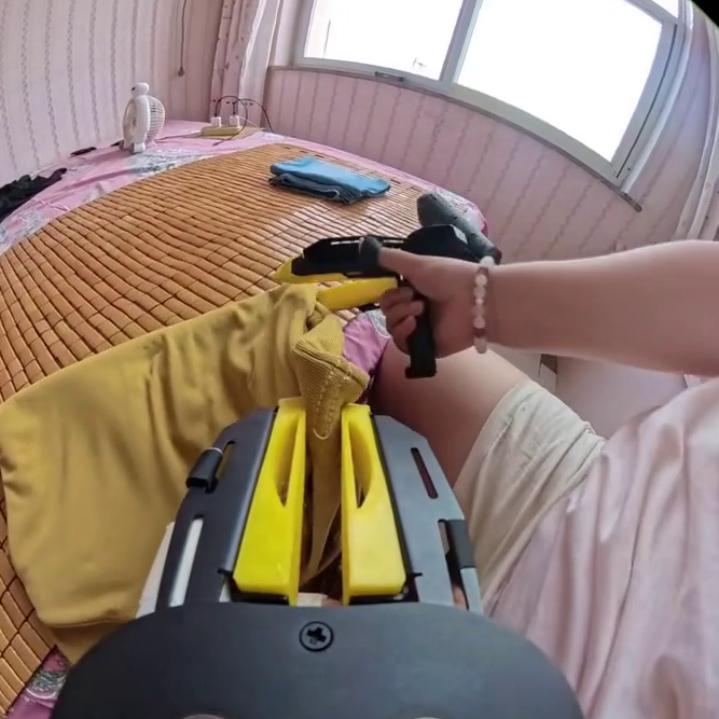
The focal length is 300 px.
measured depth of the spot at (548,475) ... 221 millimeters.
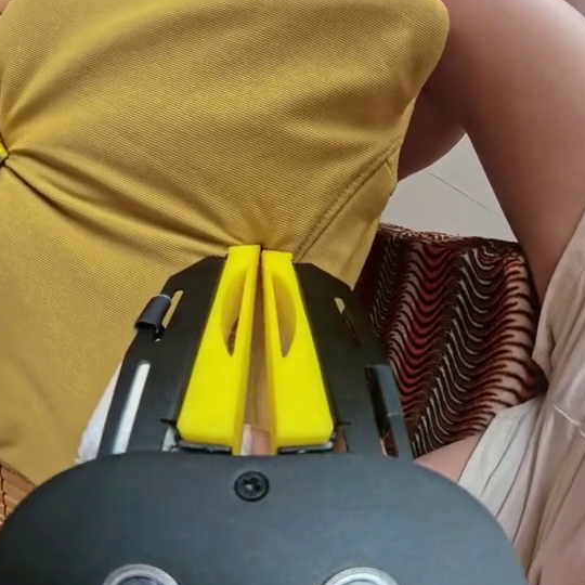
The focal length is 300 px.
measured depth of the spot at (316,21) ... 116 millimeters.
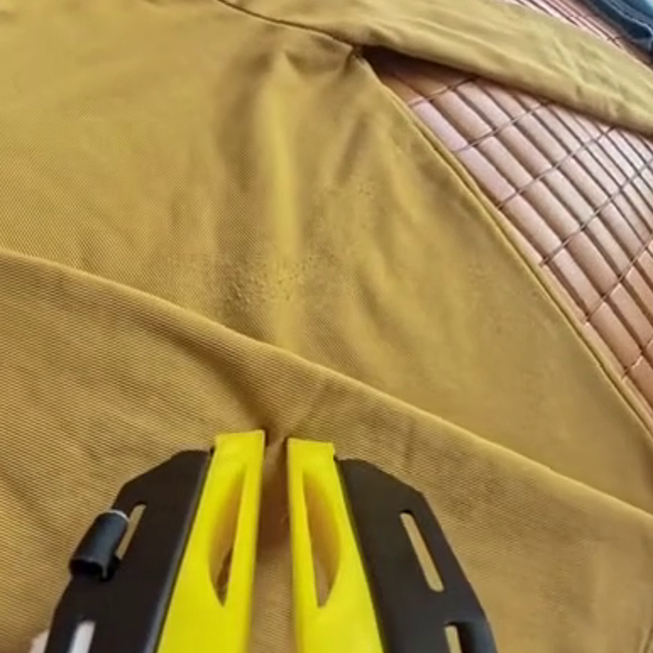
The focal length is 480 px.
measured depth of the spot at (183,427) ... 163 millimeters.
